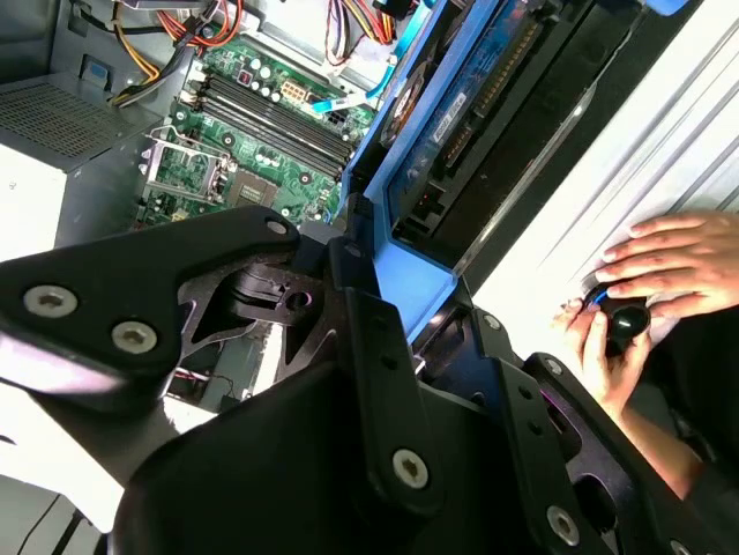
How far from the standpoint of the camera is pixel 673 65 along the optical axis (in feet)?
1.260

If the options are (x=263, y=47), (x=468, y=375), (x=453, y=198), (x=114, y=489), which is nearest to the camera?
(x=114, y=489)

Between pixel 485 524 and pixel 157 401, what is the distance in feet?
0.177

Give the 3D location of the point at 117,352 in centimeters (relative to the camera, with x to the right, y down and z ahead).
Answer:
(-3.5, 1.1, 6.3)

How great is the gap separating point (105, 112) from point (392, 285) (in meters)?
0.340

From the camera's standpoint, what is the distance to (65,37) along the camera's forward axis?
374mm

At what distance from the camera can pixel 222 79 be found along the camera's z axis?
14.76 inches

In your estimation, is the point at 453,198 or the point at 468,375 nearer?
the point at 468,375

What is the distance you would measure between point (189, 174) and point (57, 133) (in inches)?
4.90

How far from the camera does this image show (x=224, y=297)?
0.104 m

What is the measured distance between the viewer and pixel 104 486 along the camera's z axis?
2.43 inches

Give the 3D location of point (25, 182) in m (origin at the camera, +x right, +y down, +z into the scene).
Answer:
(-0.210, -0.057, 0.278)

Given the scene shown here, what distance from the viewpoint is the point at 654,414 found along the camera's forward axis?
1.953ft

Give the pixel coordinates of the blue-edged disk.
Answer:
(479,110)

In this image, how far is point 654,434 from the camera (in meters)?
0.542

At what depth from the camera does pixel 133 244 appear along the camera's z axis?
0.271ft

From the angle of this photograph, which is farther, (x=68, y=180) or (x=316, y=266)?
(x=68, y=180)

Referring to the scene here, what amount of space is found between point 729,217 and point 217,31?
0.497m
